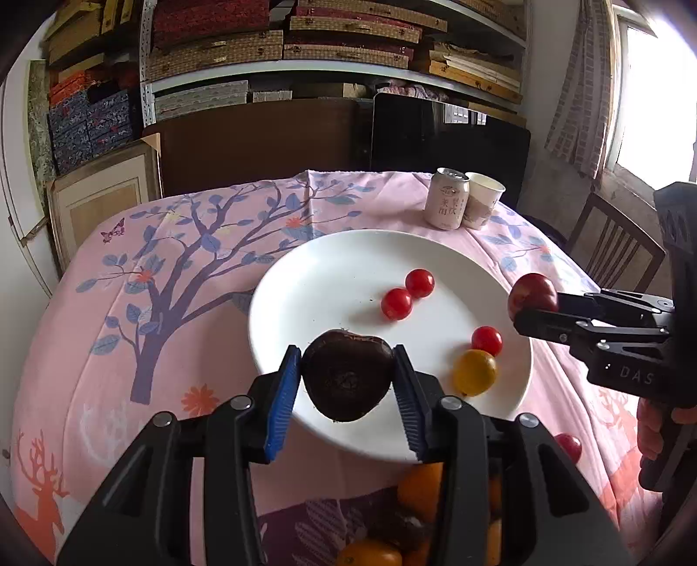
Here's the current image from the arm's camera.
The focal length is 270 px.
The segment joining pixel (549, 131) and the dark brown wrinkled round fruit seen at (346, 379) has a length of sixty-six inches.
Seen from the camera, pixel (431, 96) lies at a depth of forty-one inches.
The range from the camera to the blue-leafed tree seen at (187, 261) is twelve inches.
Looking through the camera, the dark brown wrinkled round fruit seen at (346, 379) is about four inches away.
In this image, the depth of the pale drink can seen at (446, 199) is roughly fifteen inches.
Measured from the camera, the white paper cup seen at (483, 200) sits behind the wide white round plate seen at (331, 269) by three inches.
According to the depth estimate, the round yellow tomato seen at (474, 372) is seven inches from the camera.
